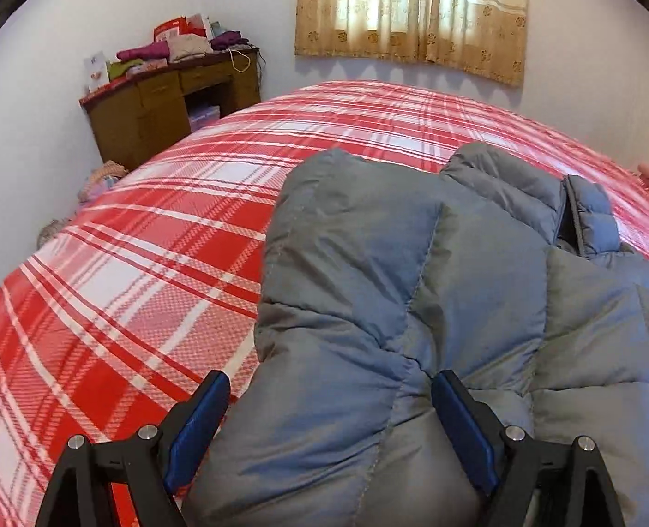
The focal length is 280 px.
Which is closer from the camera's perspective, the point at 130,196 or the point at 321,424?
the point at 321,424

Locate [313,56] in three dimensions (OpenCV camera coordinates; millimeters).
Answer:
(-85, -1486, 1641)

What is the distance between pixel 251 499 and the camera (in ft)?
0.19

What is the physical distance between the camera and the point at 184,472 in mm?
56

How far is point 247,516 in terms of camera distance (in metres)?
0.06

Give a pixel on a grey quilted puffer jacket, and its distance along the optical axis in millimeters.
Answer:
[396,277], 115 millimeters

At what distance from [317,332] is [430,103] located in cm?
77.6

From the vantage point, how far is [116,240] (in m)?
0.21

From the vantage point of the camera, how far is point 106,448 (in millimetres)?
49

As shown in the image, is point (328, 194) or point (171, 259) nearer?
point (328, 194)

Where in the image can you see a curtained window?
(410, 18)

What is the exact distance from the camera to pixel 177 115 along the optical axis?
125.8 centimetres

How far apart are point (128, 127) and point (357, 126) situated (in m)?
1.35

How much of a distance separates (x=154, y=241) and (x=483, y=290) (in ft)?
0.76

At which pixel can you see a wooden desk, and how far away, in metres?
(165, 105), 1.157 metres

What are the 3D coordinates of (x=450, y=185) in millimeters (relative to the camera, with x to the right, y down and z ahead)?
(75, -48, 155)

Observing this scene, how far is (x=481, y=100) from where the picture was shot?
145.8 centimetres

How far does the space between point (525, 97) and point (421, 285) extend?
6.765 ft

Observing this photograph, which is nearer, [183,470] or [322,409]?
[183,470]

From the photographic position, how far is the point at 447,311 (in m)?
0.10
